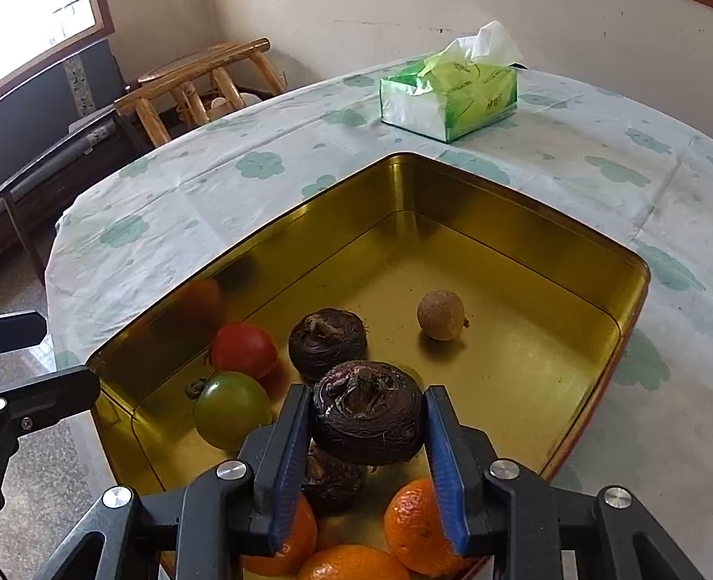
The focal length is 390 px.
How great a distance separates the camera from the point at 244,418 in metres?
0.153

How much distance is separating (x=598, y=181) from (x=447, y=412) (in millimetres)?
292

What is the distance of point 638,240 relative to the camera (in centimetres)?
22.8

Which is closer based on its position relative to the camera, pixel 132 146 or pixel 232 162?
pixel 232 162

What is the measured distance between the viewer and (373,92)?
47.9cm

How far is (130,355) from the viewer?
6.80 inches

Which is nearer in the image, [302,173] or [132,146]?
[302,173]

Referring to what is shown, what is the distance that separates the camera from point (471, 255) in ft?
0.776

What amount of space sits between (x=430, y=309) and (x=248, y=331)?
91 millimetres

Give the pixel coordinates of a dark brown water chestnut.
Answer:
[367,413]

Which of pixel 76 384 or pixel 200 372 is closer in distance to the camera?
pixel 76 384

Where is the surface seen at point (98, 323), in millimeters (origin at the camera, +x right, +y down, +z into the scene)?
(-190, 24, 241)

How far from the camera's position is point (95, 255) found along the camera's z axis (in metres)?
0.303

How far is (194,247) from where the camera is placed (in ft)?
0.934

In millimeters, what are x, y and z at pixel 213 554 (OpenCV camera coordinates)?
(-25, 46, 53)

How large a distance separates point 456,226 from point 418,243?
0.091 ft

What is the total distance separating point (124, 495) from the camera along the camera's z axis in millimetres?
64

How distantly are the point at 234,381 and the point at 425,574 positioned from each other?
11.1cm
